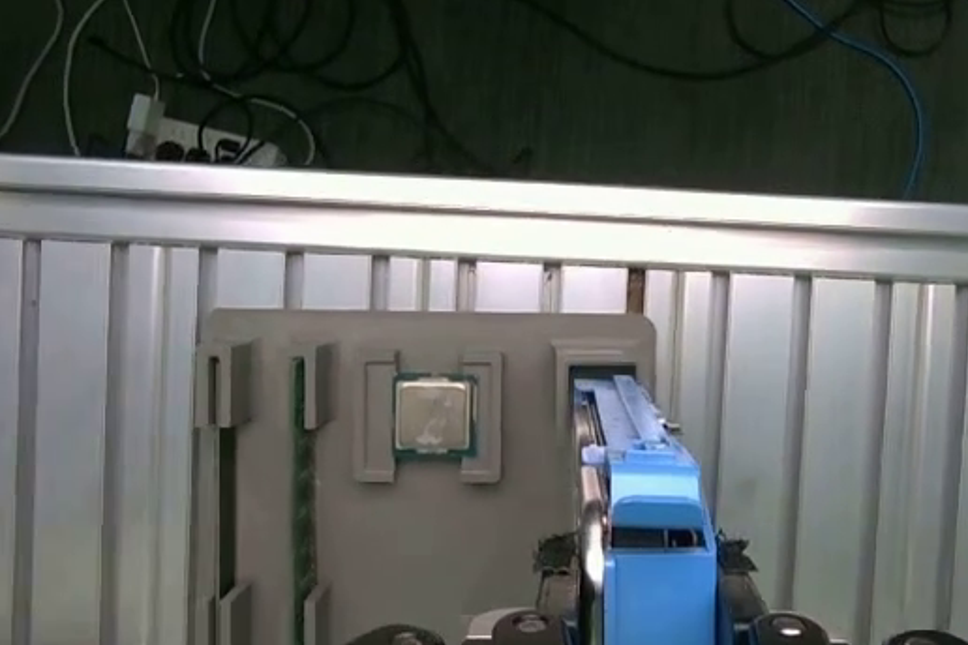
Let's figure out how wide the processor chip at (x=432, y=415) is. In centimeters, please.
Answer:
Maybe 3.7 centimeters.
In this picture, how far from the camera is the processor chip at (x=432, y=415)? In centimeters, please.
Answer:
About 32.9 centimeters.
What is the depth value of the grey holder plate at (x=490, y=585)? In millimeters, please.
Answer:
344 millimeters, roughly.
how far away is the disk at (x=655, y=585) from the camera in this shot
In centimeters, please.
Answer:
That's 13.1 centimeters.
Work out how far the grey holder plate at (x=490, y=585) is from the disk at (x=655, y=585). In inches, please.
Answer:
Estimated: 9.3 inches.
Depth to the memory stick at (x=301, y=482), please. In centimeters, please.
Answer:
The camera is 32.2 centimeters from the memory stick at (x=301, y=482).
